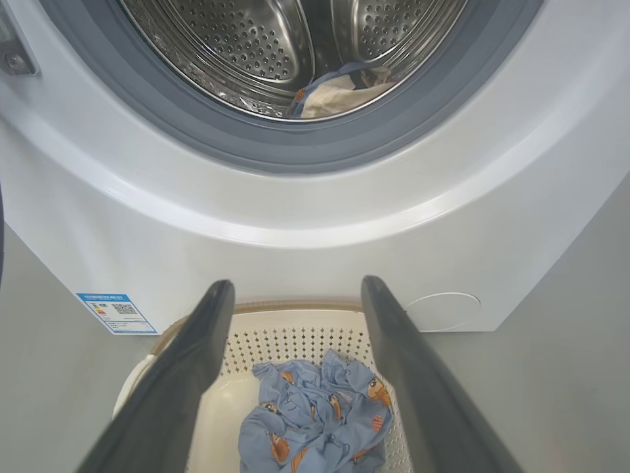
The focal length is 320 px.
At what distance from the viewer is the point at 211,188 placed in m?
0.300

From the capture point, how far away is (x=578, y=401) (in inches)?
16.76

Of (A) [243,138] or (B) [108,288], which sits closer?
(A) [243,138]

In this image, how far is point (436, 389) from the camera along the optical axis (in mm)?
65

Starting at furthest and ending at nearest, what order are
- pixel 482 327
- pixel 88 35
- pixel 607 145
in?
pixel 482 327 > pixel 607 145 > pixel 88 35

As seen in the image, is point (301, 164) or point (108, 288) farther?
point (108, 288)

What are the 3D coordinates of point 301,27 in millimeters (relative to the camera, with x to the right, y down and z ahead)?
(-21, -331, 495)

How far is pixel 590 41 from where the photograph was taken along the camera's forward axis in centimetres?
21.5

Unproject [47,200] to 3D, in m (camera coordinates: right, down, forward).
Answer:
(-0.242, -0.033, 0.277)

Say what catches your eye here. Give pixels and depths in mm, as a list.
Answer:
- round white cover (441,309): 434 mm
- clothes (313,420): 392 mm
- blue label sticker (117,314): 423 mm

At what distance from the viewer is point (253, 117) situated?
310 mm

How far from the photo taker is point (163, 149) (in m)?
0.269

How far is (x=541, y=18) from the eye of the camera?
207 millimetres

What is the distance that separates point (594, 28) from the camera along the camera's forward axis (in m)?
0.209

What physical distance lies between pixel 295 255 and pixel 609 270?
23.81 inches

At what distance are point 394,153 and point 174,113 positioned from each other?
186 millimetres

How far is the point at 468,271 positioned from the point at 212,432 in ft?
1.236

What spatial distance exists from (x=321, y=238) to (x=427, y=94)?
0.163m
